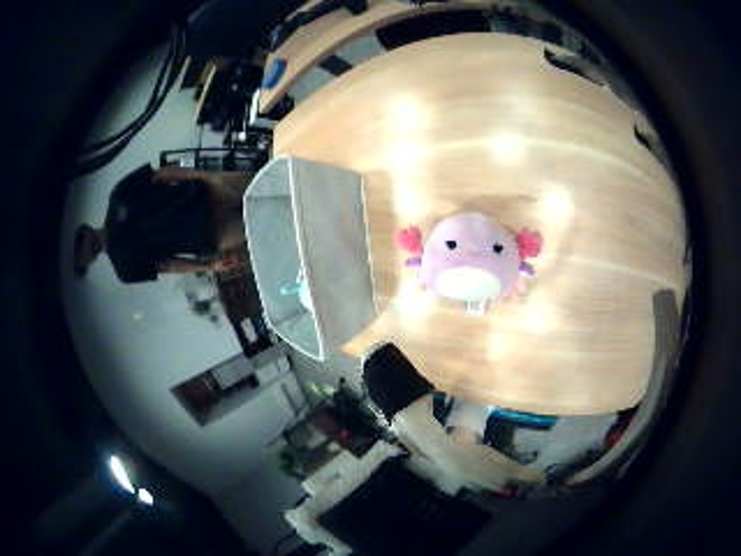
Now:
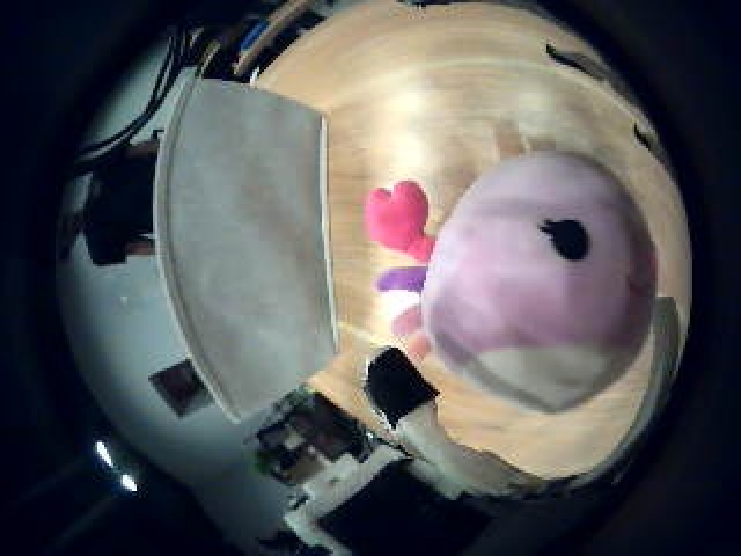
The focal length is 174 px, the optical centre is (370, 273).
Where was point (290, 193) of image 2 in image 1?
[353, 225]
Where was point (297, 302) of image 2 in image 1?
[358, 282]
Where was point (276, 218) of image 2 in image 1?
[348, 238]
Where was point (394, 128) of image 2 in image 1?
[404, 191]
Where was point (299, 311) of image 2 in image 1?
[359, 287]
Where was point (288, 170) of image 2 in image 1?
[350, 212]
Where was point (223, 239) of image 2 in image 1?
[329, 250]
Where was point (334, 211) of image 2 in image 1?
[373, 232]
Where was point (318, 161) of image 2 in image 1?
[362, 204]
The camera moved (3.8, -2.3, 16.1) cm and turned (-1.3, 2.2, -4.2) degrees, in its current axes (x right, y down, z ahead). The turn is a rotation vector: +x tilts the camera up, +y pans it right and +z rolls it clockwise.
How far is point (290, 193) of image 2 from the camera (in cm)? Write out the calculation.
In image 1: (353, 225)
Lens distortion: too large to triangulate
Depth ≈ 14.4 cm
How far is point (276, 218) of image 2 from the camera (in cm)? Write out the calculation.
In image 1: (348, 238)
Lens distortion: too large to triangulate
Depth ≈ 13.8 cm
